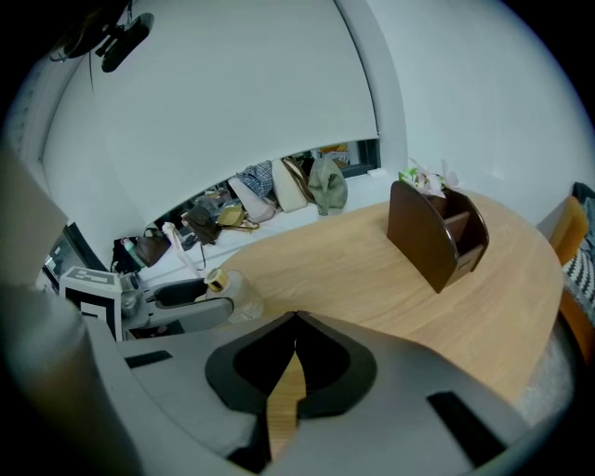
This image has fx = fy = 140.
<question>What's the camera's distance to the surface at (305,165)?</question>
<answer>94.6 centimetres</answer>
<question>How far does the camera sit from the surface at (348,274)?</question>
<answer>23.4 centimetres</answer>
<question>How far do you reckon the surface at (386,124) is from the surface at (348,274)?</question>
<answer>92.6 centimetres</answer>
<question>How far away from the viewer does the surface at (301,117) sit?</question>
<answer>60.3 centimetres</answer>
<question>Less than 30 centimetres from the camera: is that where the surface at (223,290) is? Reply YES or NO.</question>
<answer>YES</answer>
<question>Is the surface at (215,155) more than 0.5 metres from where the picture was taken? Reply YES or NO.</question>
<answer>YES</answer>
